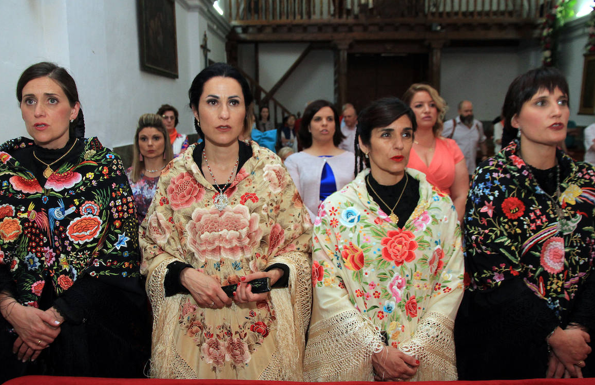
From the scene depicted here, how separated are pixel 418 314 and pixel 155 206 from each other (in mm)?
1194

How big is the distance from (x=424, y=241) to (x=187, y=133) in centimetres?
775

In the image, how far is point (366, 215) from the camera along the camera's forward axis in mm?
1896

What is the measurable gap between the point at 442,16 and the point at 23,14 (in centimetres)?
1210

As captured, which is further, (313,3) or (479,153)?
(313,3)

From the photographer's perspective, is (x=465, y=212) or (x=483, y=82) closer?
(x=465, y=212)

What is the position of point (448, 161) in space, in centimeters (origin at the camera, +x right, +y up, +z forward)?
(100, 20, 298)

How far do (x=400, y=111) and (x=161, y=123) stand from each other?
226cm

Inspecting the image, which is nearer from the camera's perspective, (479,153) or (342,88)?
(479,153)

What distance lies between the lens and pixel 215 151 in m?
1.96

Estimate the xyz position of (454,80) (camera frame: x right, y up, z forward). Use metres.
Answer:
(5.33, 3.80, 15.47)

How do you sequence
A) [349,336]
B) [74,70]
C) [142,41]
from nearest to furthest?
[349,336] < [74,70] < [142,41]

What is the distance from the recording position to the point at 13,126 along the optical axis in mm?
3414

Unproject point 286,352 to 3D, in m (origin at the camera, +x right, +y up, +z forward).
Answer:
(-0.04, -0.63, 1.75)

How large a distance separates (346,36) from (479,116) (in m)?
5.81

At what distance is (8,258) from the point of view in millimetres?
1701

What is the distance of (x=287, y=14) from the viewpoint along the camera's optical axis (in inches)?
514

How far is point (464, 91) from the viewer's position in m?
15.5

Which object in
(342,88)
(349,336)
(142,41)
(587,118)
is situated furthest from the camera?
(342,88)

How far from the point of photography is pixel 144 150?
3.54 m

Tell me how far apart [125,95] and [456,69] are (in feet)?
41.7

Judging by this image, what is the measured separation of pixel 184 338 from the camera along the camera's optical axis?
181 cm

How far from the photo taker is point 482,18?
42.6 feet
